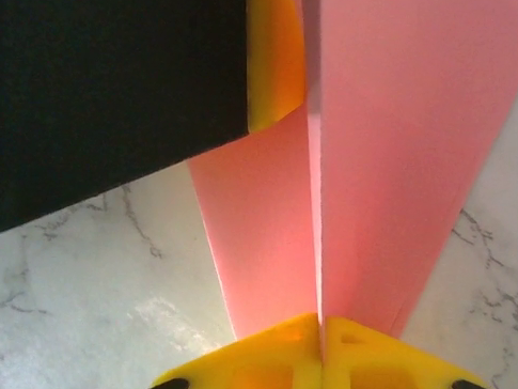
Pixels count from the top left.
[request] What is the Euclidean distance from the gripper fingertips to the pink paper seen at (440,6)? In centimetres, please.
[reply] 7.9cm
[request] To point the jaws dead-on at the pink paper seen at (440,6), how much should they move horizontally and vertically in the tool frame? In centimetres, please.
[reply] right 2.6cm, then up 6.7cm
